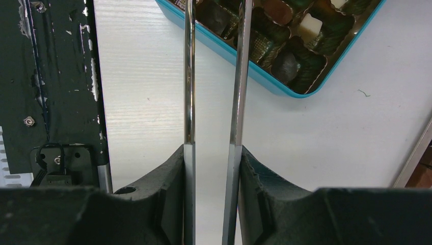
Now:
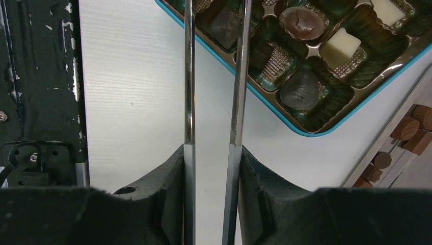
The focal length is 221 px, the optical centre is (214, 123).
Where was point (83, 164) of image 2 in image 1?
[105, 167]
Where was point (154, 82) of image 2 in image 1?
[168, 74]
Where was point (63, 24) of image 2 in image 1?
[81, 28]
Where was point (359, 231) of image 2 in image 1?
on the gripper
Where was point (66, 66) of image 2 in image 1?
[85, 67]
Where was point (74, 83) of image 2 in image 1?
[93, 83]
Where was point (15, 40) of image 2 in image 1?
[40, 48]
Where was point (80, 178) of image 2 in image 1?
[103, 181]
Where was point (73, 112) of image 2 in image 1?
[93, 112]
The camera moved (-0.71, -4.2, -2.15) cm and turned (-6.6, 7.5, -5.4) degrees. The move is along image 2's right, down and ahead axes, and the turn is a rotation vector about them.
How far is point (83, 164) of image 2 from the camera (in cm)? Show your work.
Same point in image 1: (105, 167)
Lens distortion: small
With the camera's turn undone = (105, 167) rotated by (6.6, -7.5, 5.4) degrees = (65, 131)
Disparity in y = 131 - 164 = -33 px
Pixels from centre = 131 - 123 = 8 px
Depth = (focal length × move down - pixels from centre × move ahead) / disparity = (221 × (-4.2) - 8 × (-2.15)) / (-33) = (-928.2 - (-17.2)) / (-33) = -911 / (-33) = 27.6 cm
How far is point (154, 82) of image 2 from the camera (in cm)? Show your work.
Same point in image 1: (168, 74)
Lens distortion: small
With the camera's turn undone = (168, 74) rotated by (6.6, -7.5, 5.4) degrees = (141, 38)
Disparity in y = 38 - 82 = -44 px
Pixels from centre = 38 - 123 = -85 px
Depth = (focal length × move down - pixels from centre × move ahead) / disparity = (221 × (-4.2) - (-85) × (-2.15)) / (-44) = (-928.2 - 182.75) / (-44) = -1110.95 / (-44) = 25.2 cm
